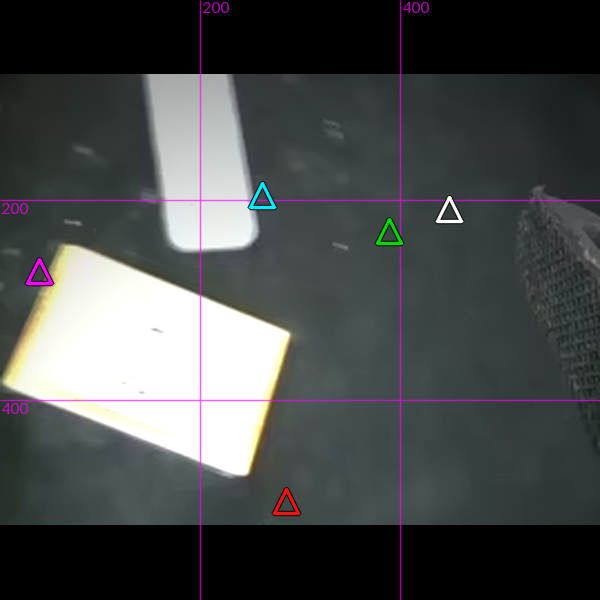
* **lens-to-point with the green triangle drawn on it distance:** 355 mm
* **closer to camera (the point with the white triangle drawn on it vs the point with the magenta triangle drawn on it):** the point with the magenta triangle drawn on it
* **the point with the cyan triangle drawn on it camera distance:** 336 mm
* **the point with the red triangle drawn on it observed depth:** 301 mm
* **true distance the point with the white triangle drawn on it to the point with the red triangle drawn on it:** 165 mm
